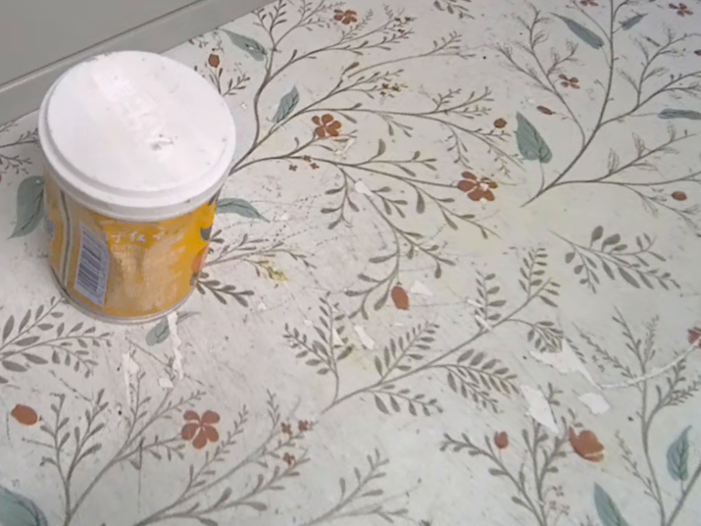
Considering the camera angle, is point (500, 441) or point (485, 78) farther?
point (485, 78)

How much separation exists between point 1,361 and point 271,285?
0.111 meters

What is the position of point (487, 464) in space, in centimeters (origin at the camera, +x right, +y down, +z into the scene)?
(4.4, 6.6, 26.9)

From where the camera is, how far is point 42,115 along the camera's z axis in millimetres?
194

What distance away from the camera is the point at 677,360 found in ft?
1.065

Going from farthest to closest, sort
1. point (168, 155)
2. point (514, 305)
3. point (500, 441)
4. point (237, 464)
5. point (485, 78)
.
point (485, 78) > point (514, 305) > point (500, 441) > point (237, 464) > point (168, 155)

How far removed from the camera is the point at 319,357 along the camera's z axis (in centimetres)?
26.8

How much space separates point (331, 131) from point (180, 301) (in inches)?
4.99

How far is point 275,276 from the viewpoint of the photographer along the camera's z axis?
28.1cm

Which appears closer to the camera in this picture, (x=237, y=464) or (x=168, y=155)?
(x=168, y=155)

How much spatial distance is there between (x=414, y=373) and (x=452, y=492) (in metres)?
0.042

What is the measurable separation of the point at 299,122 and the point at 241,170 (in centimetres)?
4.6

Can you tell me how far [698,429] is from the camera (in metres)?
0.308

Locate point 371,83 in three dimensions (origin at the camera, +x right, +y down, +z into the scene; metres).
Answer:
(0.008, -0.090, 0.368)

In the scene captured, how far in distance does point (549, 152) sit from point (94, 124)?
0.251 meters

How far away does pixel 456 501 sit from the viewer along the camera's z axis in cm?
25.6

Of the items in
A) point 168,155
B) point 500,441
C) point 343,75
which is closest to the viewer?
point 168,155

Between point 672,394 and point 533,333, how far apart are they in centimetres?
5.4

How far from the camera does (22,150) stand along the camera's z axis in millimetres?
271

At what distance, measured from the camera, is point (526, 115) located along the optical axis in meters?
0.390

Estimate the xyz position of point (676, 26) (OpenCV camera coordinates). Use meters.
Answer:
(0.192, -0.141, 0.480)

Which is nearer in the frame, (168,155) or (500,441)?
(168,155)

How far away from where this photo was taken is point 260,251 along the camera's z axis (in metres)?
0.285
